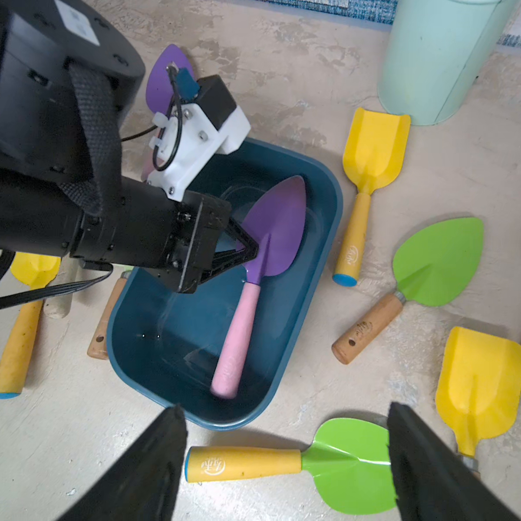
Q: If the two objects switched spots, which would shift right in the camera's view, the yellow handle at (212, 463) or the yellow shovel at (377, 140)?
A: the yellow handle
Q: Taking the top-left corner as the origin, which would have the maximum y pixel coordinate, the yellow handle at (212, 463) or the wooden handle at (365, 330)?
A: the yellow handle
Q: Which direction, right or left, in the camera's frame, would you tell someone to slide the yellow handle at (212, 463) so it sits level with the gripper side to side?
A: right
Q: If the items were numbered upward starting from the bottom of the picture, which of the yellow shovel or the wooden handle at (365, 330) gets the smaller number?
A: the wooden handle
